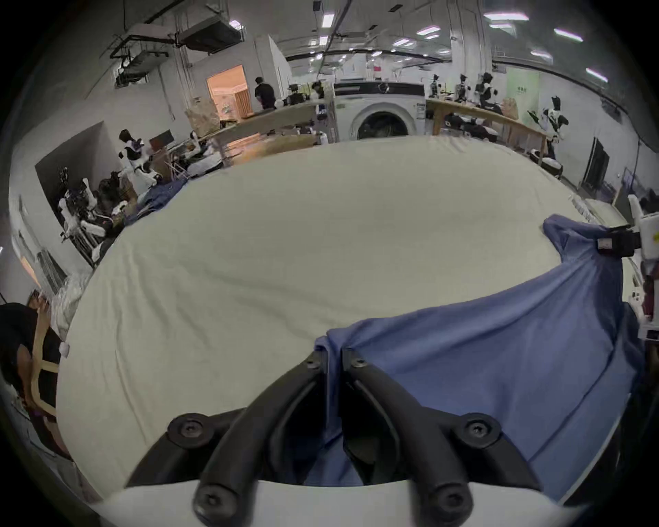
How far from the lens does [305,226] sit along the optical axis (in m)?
0.305

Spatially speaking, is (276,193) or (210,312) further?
(276,193)

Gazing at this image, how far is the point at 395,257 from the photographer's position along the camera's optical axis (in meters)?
0.239

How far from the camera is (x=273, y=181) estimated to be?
1.533 feet

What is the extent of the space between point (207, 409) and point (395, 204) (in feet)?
1.287

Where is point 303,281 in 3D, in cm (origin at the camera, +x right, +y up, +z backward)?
(-3.1, -2.1, -23.1)

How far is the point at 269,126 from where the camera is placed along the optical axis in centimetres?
102.3

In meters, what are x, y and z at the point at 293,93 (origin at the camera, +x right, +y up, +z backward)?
(-0.436, 2.047, -1.730)

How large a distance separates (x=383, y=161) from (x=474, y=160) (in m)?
0.329

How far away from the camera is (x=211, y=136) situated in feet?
3.005

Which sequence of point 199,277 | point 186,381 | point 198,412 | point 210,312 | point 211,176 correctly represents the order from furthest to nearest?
point 211,176 → point 199,277 → point 210,312 → point 186,381 → point 198,412

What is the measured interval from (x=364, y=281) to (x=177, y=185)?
0.884 meters

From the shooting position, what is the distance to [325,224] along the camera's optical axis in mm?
303

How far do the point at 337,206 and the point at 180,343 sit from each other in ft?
1.052

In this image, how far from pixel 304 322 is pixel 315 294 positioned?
0.035 m

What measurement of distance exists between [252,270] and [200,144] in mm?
3607

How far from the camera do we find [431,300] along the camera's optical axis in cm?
19.2

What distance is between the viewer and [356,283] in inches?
8.67

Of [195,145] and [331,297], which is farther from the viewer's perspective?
[195,145]

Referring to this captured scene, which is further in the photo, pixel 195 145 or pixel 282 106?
pixel 195 145

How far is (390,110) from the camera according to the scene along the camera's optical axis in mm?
908

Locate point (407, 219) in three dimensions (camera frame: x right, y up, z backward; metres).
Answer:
(0.123, 0.071, -0.289)

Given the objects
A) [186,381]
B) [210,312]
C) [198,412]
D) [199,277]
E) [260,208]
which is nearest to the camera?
[198,412]
